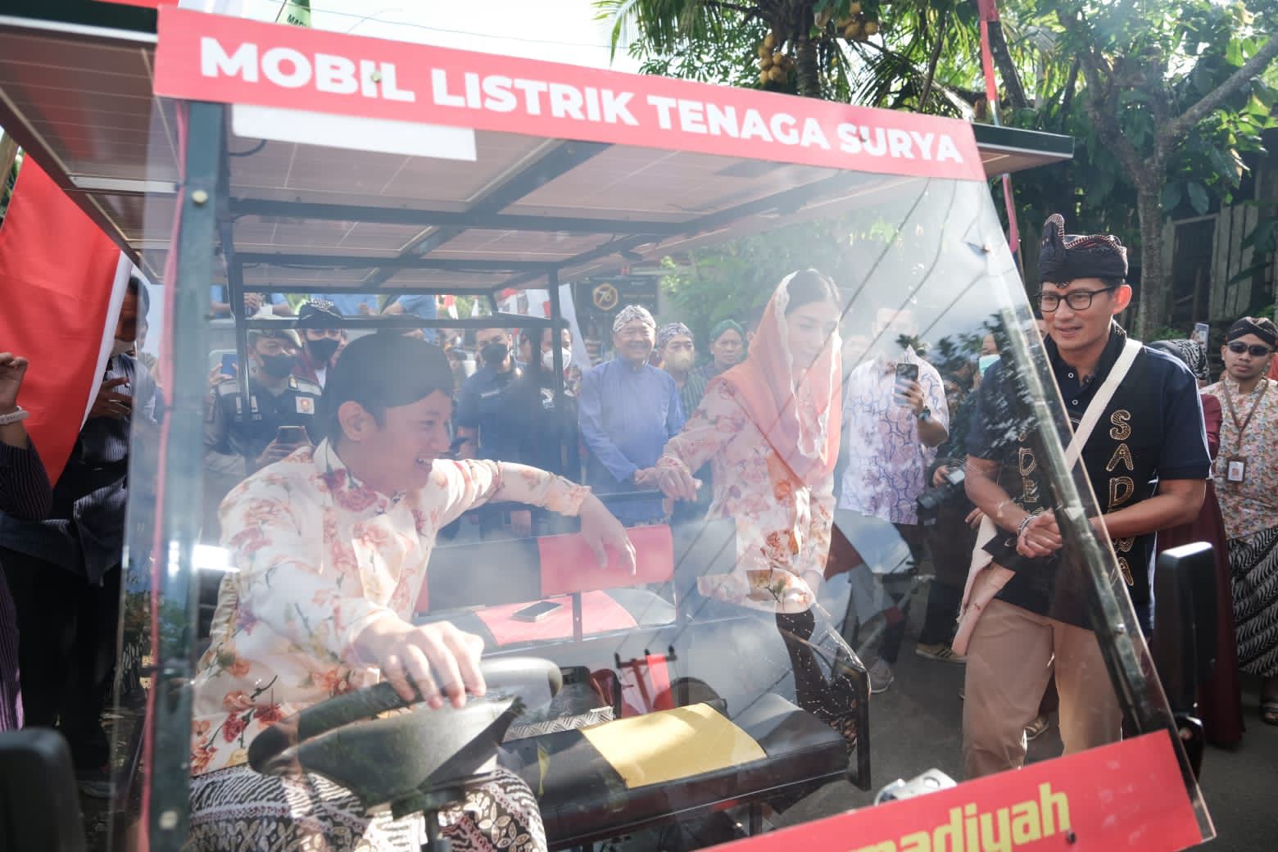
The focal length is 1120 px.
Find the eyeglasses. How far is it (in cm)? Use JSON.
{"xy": [1068, 299], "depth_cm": 202.9}
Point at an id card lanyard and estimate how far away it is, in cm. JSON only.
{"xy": [1237, 460], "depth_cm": 338.1}
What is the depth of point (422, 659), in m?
1.26
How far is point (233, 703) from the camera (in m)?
1.33
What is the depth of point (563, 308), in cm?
215.3
